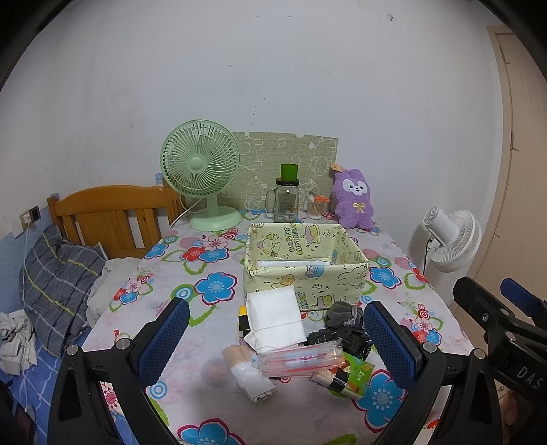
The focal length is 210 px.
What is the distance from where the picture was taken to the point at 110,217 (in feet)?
2.387

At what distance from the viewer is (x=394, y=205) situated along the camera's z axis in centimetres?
78.0

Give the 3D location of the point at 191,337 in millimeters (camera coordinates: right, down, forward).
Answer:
(-131, 152, 285)

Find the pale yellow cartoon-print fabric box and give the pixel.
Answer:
(304,263)

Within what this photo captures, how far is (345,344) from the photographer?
0.808 ft

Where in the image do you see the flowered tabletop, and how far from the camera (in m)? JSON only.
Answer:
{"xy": [212, 403], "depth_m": 0.193}

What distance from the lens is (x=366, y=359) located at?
0.833 feet

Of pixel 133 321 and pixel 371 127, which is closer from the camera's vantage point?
pixel 133 321

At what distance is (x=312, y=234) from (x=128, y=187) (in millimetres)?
737

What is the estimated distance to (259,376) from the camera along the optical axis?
0.218 m

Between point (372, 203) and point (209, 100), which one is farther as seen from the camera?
point (372, 203)

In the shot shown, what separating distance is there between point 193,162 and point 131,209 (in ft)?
1.563

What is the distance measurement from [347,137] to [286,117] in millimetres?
226

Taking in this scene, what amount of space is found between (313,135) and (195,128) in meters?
0.403

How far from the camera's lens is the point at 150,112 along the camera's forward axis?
1.886 feet

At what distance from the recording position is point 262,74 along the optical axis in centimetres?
54.8

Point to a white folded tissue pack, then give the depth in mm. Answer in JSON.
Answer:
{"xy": [275, 318], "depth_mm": 269}

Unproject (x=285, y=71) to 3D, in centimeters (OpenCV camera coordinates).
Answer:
(3.3, -56.6, 54.4)

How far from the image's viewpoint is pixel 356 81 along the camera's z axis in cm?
55.4

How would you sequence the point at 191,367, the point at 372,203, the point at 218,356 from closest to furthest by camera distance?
the point at 191,367 → the point at 218,356 → the point at 372,203
